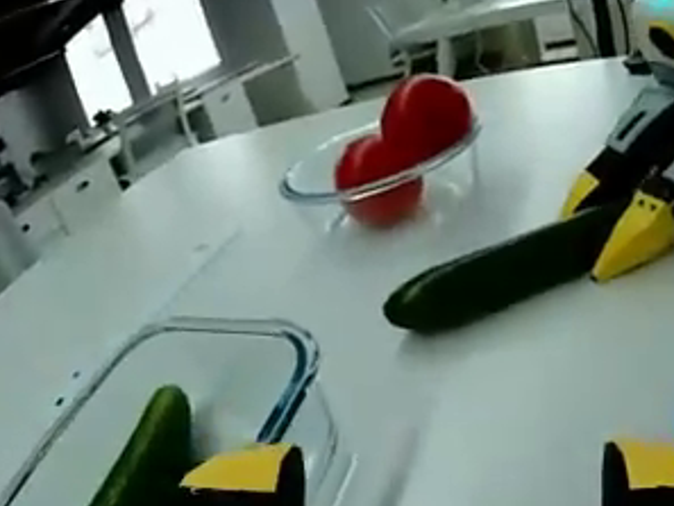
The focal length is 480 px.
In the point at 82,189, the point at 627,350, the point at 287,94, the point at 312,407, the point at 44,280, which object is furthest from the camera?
the point at 287,94

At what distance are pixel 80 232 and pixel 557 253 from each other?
91.9 cm

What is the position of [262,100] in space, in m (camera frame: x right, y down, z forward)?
(-0.679, -1.270, 3.951)

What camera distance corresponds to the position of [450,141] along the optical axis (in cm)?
32.8

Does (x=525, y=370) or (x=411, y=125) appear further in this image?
(x=411, y=125)

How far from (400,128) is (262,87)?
3.83 m

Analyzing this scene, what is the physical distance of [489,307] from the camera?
0.26m

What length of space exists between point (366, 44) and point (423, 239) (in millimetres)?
4704

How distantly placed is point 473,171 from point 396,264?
14.1 centimetres

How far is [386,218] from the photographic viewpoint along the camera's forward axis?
1.255ft

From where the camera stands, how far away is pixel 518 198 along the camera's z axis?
346 millimetres

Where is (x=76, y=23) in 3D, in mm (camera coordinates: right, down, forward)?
(-4069, -3134, 5756)

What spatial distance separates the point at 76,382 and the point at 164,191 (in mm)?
534

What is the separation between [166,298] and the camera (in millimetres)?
443

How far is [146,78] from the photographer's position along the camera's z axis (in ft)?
19.20

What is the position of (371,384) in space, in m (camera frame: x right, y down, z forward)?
(0.016, 0.069, 0.246)

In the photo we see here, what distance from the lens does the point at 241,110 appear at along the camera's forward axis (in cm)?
298.0

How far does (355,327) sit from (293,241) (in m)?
0.16

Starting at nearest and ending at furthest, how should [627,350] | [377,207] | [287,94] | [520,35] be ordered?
1. [627,350]
2. [377,207]
3. [520,35]
4. [287,94]

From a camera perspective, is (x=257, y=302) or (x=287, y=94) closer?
(x=257, y=302)

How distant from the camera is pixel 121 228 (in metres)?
0.76

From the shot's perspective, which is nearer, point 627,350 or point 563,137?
point 627,350

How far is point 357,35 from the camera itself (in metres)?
4.55
